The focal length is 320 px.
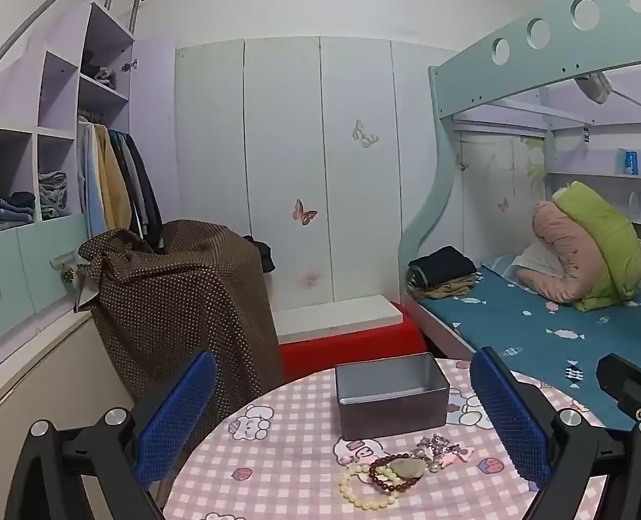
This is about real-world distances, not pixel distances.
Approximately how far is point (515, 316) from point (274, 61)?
1.720m

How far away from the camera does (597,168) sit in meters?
1.295

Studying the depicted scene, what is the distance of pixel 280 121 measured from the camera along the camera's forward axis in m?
1.522

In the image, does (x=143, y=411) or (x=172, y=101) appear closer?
(x=143, y=411)

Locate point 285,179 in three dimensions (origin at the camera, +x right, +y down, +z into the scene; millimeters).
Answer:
(-184, -411, 1594)

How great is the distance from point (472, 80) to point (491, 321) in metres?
1.103

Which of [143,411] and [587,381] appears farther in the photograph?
[587,381]

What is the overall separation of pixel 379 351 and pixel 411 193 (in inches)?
34.25

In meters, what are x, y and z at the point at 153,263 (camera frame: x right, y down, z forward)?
(-0.520, 0.010, 0.891)

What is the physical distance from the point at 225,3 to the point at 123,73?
2.251ft

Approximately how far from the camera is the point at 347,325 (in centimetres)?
145.8

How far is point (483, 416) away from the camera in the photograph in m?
0.368

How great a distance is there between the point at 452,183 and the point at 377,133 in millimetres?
518

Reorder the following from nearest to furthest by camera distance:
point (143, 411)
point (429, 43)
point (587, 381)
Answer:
point (143, 411), point (587, 381), point (429, 43)

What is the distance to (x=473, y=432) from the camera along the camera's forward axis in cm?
34.5

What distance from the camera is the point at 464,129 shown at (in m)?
1.623

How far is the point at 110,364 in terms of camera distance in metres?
0.855

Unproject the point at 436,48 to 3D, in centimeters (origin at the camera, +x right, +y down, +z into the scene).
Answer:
(67.1, -128.6, 152.1)

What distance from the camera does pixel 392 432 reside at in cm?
37.2

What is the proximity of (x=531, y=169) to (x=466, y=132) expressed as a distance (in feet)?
1.891

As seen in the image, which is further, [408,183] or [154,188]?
[408,183]

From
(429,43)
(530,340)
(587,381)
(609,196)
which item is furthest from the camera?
(429,43)

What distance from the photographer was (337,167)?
1.614 metres
